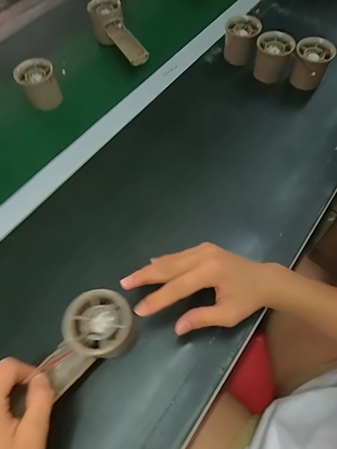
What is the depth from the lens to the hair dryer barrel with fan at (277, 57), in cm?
48.9
